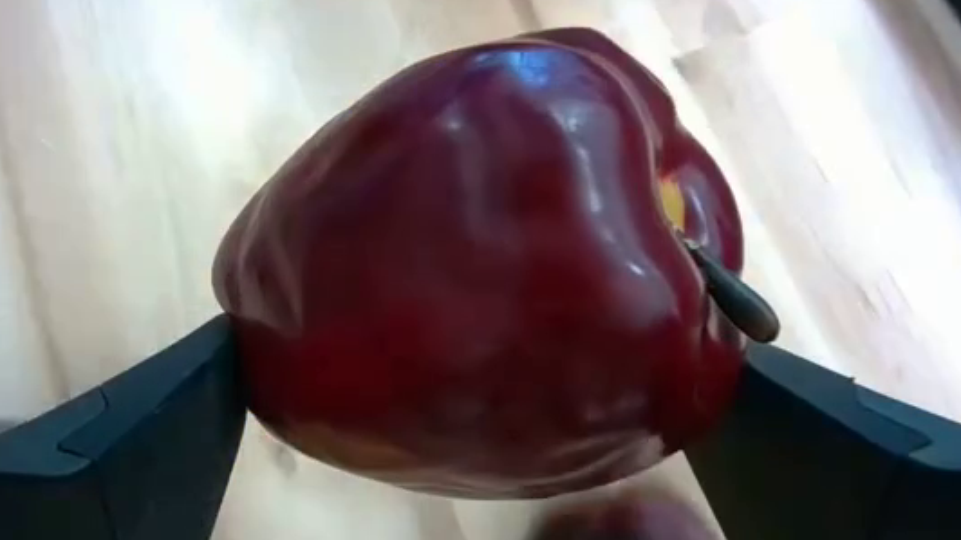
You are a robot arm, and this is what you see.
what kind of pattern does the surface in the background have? pale wood grain
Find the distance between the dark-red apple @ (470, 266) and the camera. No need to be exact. 7 cm.
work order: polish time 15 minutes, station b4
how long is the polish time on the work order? the polish time is 15 minutes.
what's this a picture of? a shiny dark red apple with a dark stem, held between two dark gripper fingers over a light wooden surface.
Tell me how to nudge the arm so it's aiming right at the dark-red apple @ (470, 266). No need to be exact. Left by 0 cm and up by 3 cm.
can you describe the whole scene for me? a glossy dark red apple fills the middle of the view, tipped on its side with its dark stem pointing to the lower right. two dark gripper fingers hold it from either side, above a pale wood-look surface with bright glare on it. something reddish and blurry peeks in at the bottom edge.
